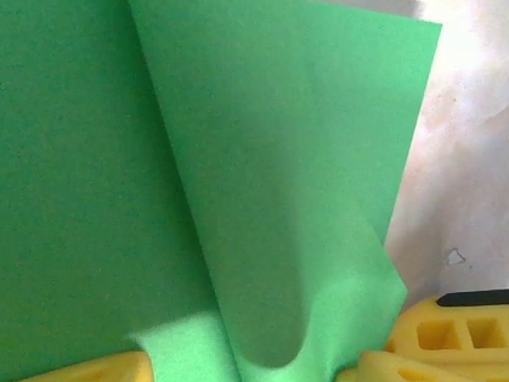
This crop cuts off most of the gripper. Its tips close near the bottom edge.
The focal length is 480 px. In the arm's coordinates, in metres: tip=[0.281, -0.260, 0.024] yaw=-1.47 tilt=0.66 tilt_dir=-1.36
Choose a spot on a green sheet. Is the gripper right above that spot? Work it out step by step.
Green sheet: pixel (55, 254)
Going straight down, the gripper lands at: (250, 373)
Offset right in the picture ≈ -0.029 m
Offset up in the picture ≈ 0.030 m
Picture right, in the arm's axes = (cos(yaw), sin(yaw)) = (cos(-1.47), sin(-1.47)) = (0.101, -0.995)
Picture up, in the arm's axes = (-sin(yaw), cos(yaw)) = (0.995, 0.101)
Move = offset right * picture right + offset up * picture up = -0.029 * (0.101, -0.995) + 0.030 * (0.995, 0.101) = (0.027, 0.032) m
Goal = tip + move = (0.281, -0.260) + (0.027, 0.032) = (0.308, -0.228) m
Length of the move = sqrt(0.027^2 + 0.032^2) = 0.042 m
Lined up (within 0.02 m)? 0.042 >= 0.02, so no
